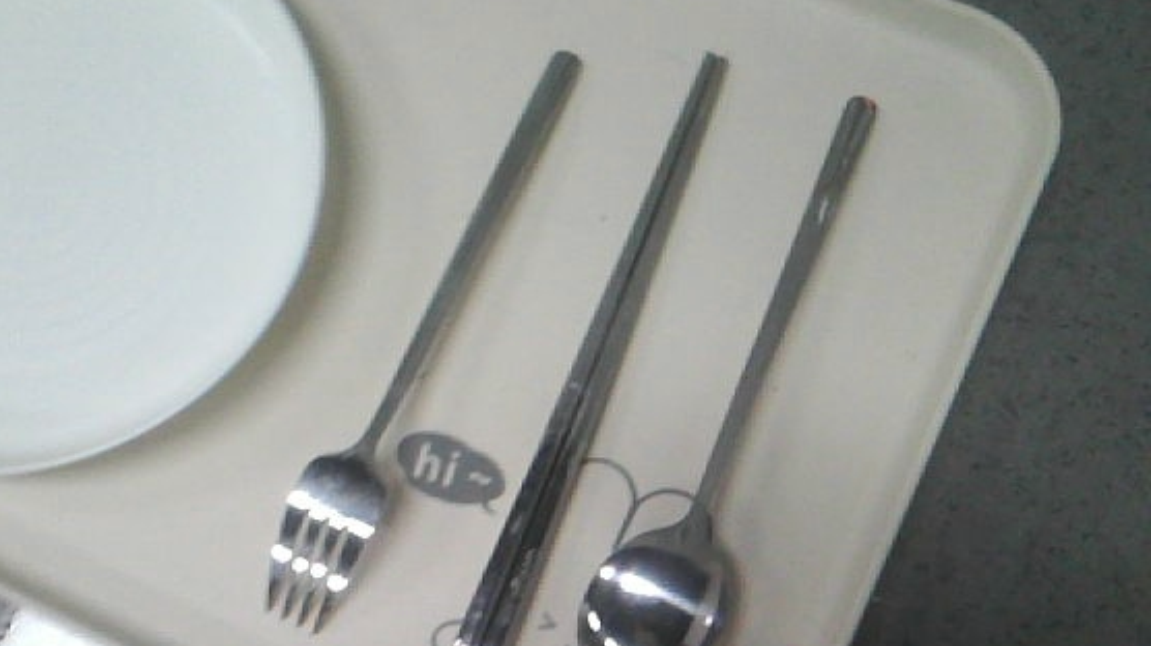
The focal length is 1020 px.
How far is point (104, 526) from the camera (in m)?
0.286
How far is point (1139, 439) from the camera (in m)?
0.275
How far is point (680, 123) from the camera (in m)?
0.299
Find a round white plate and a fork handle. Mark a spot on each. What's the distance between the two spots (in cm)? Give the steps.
Round white plate: pixel (77, 166), depth ~ 30.5 cm
Fork handle: pixel (537, 121), depth ~ 30.0 cm
Difference across the image ~ 13.7 cm
Depth difference = 30.5 - 30.0 = 0.5 cm
Straight-line distance = sqrt(difference across the image**2 + depth difference**2) = sqrt(13.7**2 + 0.5**2) = 13.7 cm
